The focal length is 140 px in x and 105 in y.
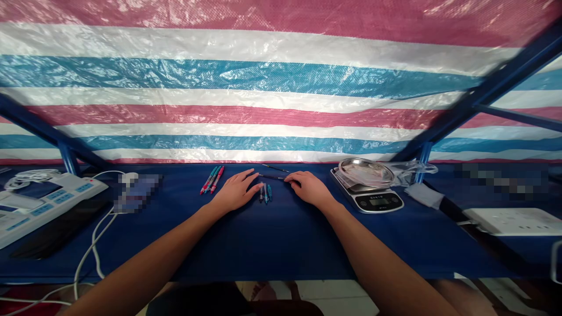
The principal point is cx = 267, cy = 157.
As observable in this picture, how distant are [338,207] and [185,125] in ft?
1.794

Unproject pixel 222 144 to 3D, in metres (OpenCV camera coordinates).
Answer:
(-0.168, -0.066, 0.509)

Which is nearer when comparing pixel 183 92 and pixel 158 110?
pixel 183 92

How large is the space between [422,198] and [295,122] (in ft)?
1.613

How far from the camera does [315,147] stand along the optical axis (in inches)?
20.21

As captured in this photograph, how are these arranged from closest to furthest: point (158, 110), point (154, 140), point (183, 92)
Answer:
point (183, 92) < point (158, 110) < point (154, 140)

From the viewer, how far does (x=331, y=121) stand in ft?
1.378

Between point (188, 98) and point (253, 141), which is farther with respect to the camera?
point (253, 141)

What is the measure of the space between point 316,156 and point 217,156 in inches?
15.19

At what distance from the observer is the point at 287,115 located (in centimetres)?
41.0

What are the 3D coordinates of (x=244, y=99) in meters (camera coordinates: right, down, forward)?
(-0.066, -0.218, 0.387)

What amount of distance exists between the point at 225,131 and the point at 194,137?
4.86 inches

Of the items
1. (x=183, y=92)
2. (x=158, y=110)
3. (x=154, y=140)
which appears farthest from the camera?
(x=154, y=140)

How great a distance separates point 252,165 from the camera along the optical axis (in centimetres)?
53.5

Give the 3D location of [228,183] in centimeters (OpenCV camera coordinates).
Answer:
(-11.4, 10.1, 40.3)

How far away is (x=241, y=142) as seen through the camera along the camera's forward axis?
19.90 inches

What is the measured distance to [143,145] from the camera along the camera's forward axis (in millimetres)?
502

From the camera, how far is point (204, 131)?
0.473 m

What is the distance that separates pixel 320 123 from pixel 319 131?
5.0 cm

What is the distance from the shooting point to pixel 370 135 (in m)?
0.449

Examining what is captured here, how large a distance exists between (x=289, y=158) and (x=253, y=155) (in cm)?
14.3

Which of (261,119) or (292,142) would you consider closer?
(261,119)

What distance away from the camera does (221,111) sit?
16.65 inches
